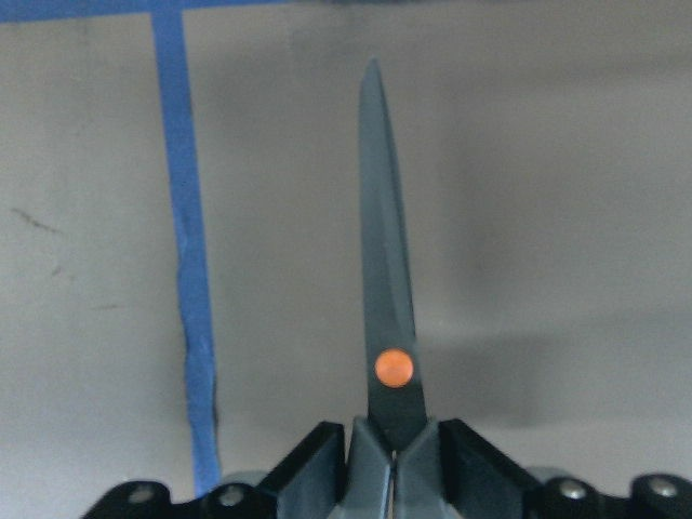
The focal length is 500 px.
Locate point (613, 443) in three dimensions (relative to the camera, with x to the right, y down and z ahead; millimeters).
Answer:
(92, 65, 175)

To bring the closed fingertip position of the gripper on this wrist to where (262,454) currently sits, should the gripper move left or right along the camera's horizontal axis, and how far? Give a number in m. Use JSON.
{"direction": "left", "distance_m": 0.044}

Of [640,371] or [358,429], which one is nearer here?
[358,429]

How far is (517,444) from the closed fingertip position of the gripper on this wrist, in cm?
5.0

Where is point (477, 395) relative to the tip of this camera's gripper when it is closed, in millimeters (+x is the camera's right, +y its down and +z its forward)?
(32, -11, 13)

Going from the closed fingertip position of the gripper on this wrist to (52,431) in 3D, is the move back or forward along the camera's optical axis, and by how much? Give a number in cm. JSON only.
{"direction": "forward", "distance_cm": 2.1}

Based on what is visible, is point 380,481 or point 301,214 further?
point 301,214

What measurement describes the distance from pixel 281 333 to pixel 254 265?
0.083ft

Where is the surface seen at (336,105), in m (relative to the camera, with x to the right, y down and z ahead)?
(-0.004, -0.050, 0.162)

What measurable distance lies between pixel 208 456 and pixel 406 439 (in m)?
0.08

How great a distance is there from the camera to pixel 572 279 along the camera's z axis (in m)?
0.17

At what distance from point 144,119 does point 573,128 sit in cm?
13.9

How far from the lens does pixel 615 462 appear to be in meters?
0.18

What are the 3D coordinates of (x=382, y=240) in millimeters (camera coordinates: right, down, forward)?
(9, -5, 145)

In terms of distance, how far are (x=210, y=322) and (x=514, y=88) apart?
0.13 metres

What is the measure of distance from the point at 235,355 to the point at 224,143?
0.07 m

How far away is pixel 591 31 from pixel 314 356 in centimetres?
13.8

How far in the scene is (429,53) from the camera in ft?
0.52

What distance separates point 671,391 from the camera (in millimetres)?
172

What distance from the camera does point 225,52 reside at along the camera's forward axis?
6.31 inches

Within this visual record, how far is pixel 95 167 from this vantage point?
16.7 centimetres

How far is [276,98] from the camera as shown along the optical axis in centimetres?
16.2

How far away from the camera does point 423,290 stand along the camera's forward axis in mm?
169

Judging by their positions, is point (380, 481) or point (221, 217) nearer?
point (380, 481)

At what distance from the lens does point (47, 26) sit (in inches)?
6.33
